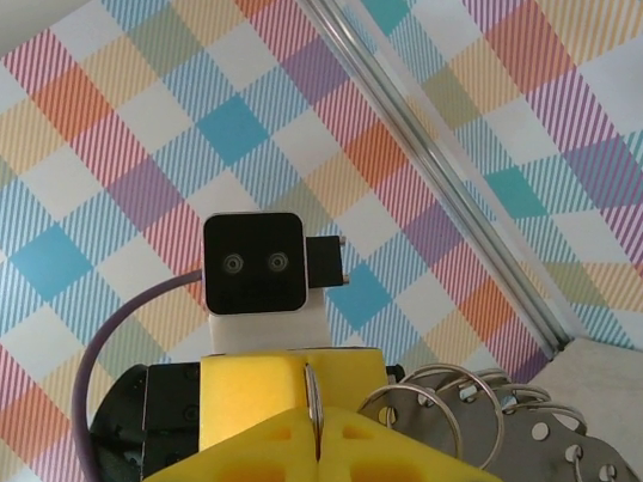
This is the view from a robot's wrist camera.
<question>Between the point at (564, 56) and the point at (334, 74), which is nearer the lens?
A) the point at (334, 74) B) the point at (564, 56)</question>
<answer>B</answer>
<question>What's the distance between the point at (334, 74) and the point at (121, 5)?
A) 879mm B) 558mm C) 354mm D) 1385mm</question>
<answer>C</answer>
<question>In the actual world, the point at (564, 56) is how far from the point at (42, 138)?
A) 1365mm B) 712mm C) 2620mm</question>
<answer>B</answer>
